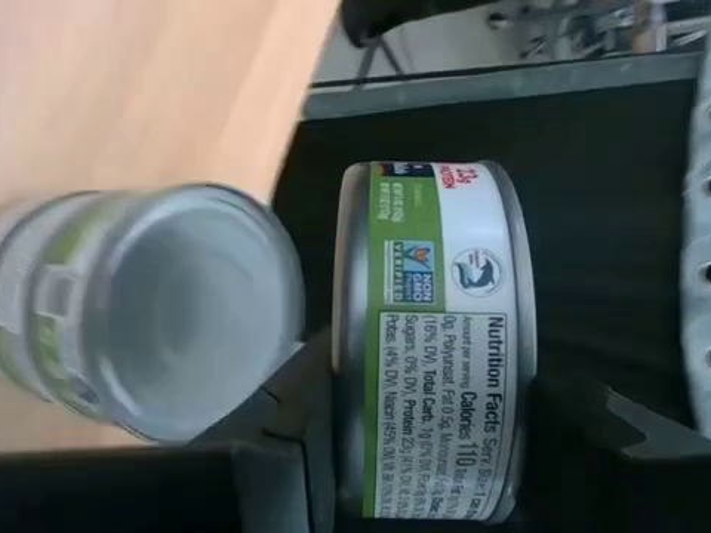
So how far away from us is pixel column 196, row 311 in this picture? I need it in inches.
Roughly 5.9 inches from the viewpoint.

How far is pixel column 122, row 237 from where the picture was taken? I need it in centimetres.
Around 13.7 centimetres.

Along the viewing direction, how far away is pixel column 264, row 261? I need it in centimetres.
It's 17.3 centimetres away.

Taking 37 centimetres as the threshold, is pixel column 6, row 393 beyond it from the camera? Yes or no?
No

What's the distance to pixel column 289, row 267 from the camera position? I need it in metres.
About 0.185 metres.

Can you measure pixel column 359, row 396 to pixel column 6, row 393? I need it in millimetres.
Roughly 181 millimetres.

